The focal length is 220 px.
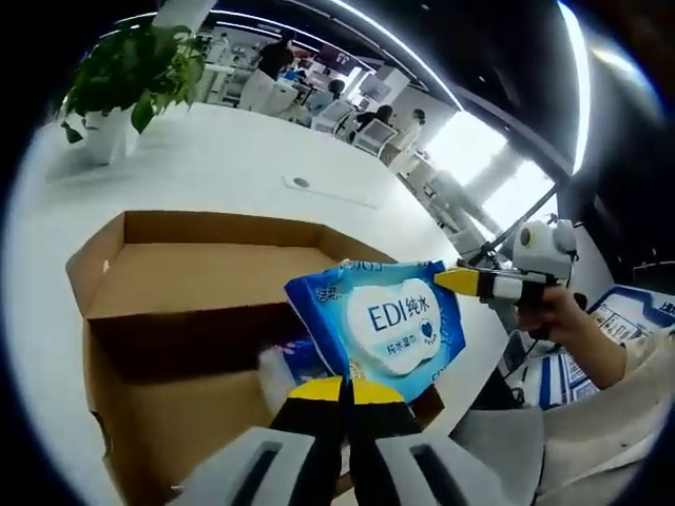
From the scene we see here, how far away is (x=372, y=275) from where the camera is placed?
16.5 cm

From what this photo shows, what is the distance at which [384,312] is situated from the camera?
158 millimetres

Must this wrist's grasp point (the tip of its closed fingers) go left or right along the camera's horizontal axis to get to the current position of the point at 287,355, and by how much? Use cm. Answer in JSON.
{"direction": "left", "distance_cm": 5.2}

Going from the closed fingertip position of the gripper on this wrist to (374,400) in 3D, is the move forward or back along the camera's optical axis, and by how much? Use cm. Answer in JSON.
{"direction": "back", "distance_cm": 4.2}

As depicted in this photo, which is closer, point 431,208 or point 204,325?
point 204,325

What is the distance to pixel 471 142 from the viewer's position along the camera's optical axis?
12.033 feet

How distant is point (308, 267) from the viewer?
26.3cm

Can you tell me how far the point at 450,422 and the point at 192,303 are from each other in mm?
406

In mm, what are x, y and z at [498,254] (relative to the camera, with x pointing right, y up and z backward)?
(711, 100, -877)

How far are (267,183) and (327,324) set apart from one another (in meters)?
0.40

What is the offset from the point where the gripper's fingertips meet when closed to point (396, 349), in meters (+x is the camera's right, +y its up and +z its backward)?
(0.037, -0.002, -0.025)

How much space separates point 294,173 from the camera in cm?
50.9

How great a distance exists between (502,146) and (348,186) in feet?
15.64

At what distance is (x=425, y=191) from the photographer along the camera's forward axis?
13.641 ft

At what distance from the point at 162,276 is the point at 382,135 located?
318.8cm

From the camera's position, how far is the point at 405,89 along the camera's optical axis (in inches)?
168.60

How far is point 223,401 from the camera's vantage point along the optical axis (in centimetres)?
16.3

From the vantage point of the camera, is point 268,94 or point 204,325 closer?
point 204,325

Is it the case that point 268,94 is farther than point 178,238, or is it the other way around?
point 268,94

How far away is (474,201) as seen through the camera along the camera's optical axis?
370.4cm

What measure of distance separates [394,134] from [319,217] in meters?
2.93

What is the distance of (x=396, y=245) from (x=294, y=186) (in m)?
0.29

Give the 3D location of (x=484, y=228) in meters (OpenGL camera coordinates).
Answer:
(1.704, 0.592, -2.357)

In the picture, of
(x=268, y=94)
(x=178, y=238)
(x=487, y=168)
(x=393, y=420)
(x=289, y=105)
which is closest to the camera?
(x=393, y=420)

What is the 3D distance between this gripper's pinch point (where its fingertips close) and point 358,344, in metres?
0.01

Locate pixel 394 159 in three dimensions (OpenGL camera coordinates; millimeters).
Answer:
(814, 2016, -3432)

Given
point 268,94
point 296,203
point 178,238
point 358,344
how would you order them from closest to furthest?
point 358,344 < point 178,238 < point 296,203 < point 268,94
